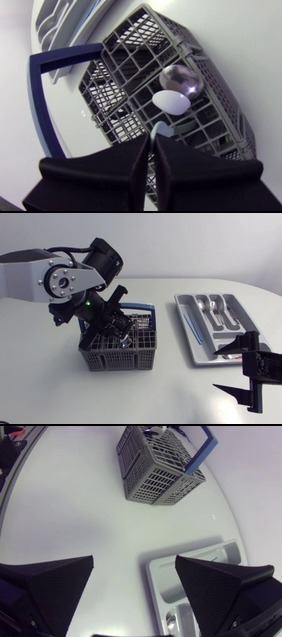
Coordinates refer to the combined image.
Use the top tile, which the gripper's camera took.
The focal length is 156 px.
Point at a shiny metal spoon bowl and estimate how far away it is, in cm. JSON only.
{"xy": [181, 77], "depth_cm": 10.5}
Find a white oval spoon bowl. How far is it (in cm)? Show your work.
Location: (171, 102)
Edges: (153, 95), (187, 108)
Size in pixels = √((187 − 153)² + (108 − 95)²) = 36 px
Actual size ≈ 2.6 cm
Depth = focal length × actual size / size in pixels = 156 × 2.6 / 36 = 11.3 cm
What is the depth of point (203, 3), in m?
0.199
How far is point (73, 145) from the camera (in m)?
0.521
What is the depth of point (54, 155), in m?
0.074
